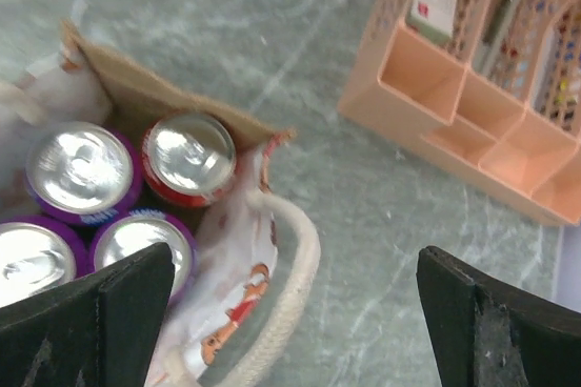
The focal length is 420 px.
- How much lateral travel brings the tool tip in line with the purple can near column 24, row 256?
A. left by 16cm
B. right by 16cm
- A
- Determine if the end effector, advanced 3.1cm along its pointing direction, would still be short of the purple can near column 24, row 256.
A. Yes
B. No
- A
